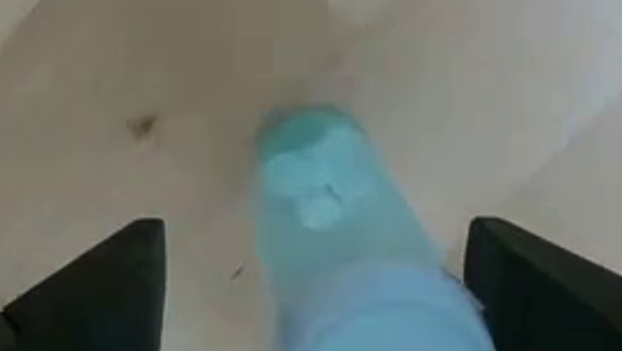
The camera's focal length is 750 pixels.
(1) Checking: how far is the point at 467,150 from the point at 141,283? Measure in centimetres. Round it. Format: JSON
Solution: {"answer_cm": 8}
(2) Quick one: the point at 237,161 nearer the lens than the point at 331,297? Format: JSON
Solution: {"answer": false}
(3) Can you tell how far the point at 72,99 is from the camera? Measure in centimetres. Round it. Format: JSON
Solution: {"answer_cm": 13}
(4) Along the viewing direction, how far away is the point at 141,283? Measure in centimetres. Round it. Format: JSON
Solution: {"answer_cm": 9}
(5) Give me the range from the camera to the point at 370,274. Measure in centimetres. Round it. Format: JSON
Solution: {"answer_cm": 9}
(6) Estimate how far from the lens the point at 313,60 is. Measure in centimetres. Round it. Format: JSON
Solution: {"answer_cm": 13}
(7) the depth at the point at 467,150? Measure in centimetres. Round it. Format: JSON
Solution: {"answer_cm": 15}
